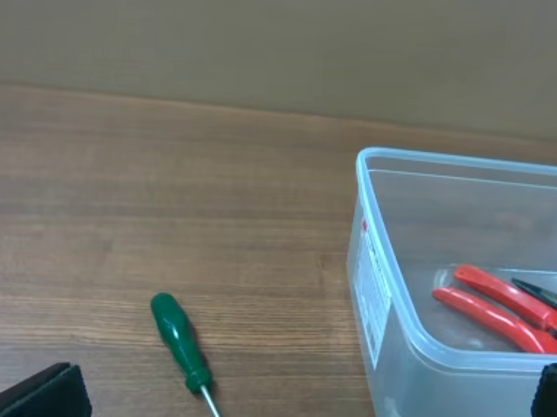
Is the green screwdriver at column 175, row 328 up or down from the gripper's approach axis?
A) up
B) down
B) down
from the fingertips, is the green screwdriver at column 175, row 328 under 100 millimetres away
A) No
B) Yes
A) No
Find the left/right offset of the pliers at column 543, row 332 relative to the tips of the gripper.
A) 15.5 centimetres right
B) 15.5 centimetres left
A) 15.5 centimetres right
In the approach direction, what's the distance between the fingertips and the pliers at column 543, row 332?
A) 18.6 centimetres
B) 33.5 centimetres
A) 18.6 centimetres
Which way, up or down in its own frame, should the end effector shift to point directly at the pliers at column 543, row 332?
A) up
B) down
B) down
